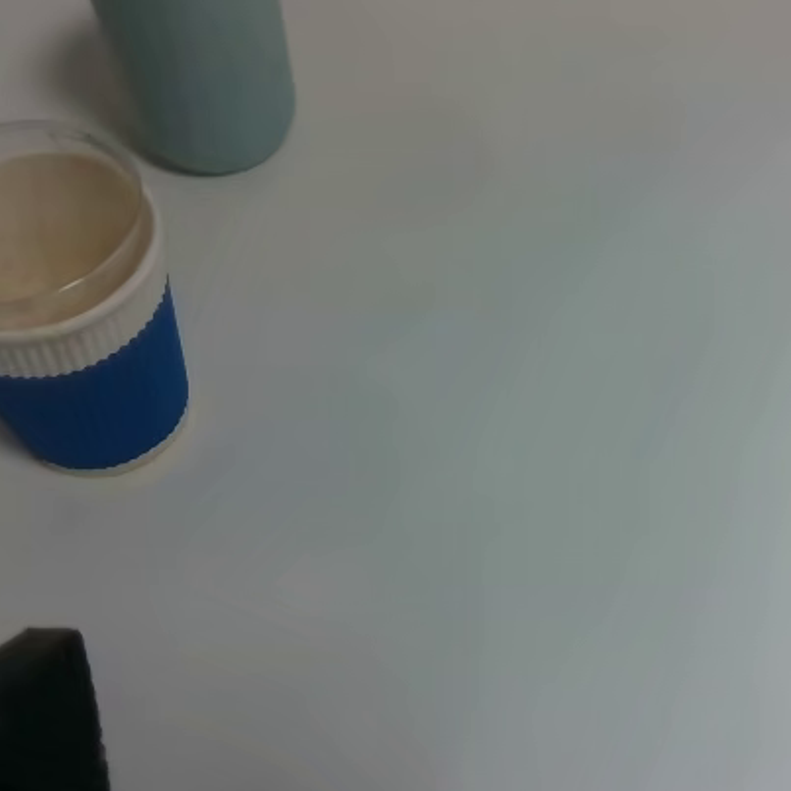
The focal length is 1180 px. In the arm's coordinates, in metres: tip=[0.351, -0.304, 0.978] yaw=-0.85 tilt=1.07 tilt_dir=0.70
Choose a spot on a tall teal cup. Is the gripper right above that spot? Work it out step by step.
Tall teal cup: at (197, 67)
Where the gripper would land: below the picture
Error right in the picture ~ -0.123 m
Error up in the picture ~ 0.310 m
Picture right, in the arm's axes = (cos(yaw), sin(yaw)) = (cos(-0.85), sin(-0.85)) = (0.660, -0.751)
Picture up, in the arm's axes = (-sin(yaw), cos(yaw)) = (0.751, 0.660)
Move = error right * picture right + error up * picture up = -0.123 * (0.660, -0.751) + 0.310 * (0.751, 0.660) = (0.152, 0.297) m
New position = tip + move = (0.351, -0.304) + (0.152, 0.297) = (0.503, -0.007) m
Distance to move = sqrt(0.152**2 + 0.297**2) = 0.334 m
Lined up (within 0.02 m)? 0.334 >= 0.02, so no
